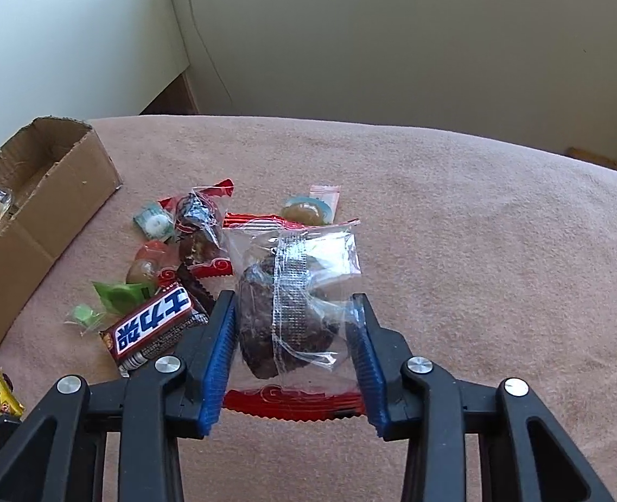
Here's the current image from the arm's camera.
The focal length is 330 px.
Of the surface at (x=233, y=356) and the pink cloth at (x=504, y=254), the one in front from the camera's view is the surface at (x=233, y=356).
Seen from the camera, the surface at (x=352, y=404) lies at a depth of one hundred millimetres.
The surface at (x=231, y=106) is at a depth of seven hundred fifty-one millimetres.
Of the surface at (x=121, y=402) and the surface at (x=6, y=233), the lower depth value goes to the surface at (x=121, y=402).
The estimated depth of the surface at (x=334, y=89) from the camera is six hundred fifty-four millimetres.
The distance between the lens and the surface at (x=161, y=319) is one hundred seventy-two millimetres.
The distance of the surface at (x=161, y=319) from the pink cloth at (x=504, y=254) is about two hundred sixteen millimetres.
